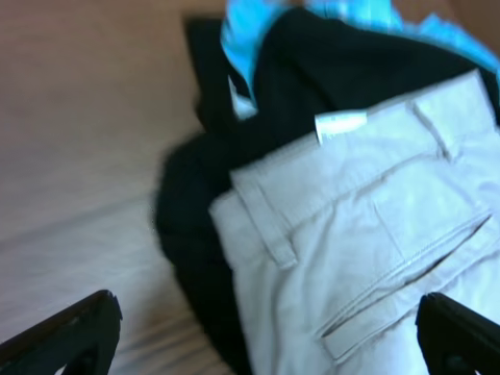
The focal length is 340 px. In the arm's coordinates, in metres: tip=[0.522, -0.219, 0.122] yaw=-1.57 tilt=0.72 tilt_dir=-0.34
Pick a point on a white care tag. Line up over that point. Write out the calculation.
White care tag: at (336, 123)
Spot straight below the gripper: (214, 288)
Offset right in the image ≈ 0.067 m
Offset up in the image ≈ 0.100 m
Image right, in the arm's axes = (cos(yaw), sin(yaw)) = (cos(-1.57), sin(-1.57)) = (0.001, -1.000)
Image up, in the arm's axes = (-sin(yaw), cos(yaw)) = (1.000, 0.001)
Move = offset right × image right + offset up × image up = 0.067 × (0.001, -1.000) + 0.100 × (1.000, 0.001) = (0.100, -0.067) m
Goal = tip + move = (0.522, -0.219) + (0.100, -0.067) = (0.622, -0.286) m
Distance to move = √(0.100² + (-0.067)²) = 0.120 m
Lined up before the move (within 0.02 m)? 0.120 ≥ 0.02, so no
